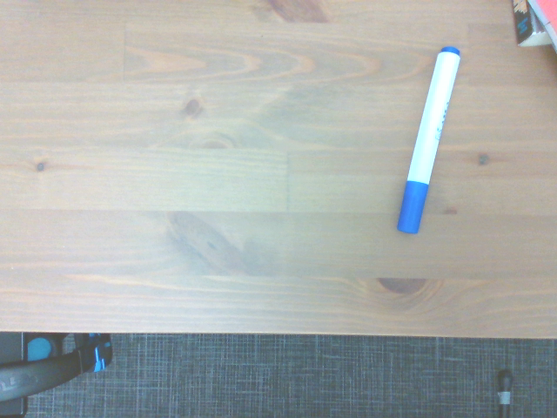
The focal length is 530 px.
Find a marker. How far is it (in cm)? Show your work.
Pixel: (427, 140)
Edge pixels: (405, 232), (450, 47)
Apparent size = √((450 − 405)² + (232 − 47)²) = 190 px
Actual size ≈ 13.4 cm
Depth = focal length × actual size ÷ apparent size = 530 × 13.4 ÷ 190 = 37.4 cm
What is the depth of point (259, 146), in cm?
37.4
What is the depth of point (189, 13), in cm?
37.9
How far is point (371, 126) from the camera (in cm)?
37.9
